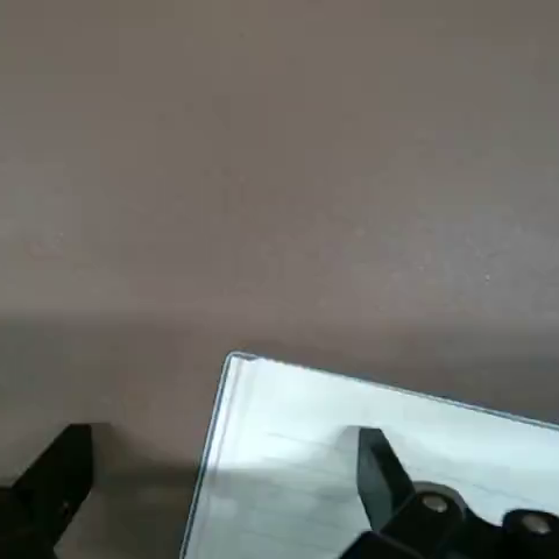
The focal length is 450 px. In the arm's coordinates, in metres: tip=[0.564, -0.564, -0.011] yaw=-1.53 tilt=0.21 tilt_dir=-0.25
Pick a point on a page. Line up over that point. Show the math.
Page: at (276, 489)
Going straight down, the gripper lands at: (227, 432)
Gap right in the image ≈ 0.016 m
Gap up in the image ≈ -0.015 m
Image right, in the arm's axes = (cos(yaw), sin(yaw)) = (cos(-1.53), sin(-1.53)) = (0.041, -0.999)
Image up, in the arm's axes = (-sin(yaw), cos(yaw)) = (0.999, 0.041)
Move = gap right × image right + gap up × image up = 0.016 × (0.041, -0.999) + (-0.015) × (0.999, 0.041) = (-0.014, -0.017) m
Target = tip + move = (0.564, -0.564) + (-0.014, -0.017) = (0.550, -0.581) m
Length of the move = √((-0.014)² + (-0.017)²) = 0.022 m
Lined up already (within 0.02 m)? 0.022 ≥ 0.02, so no
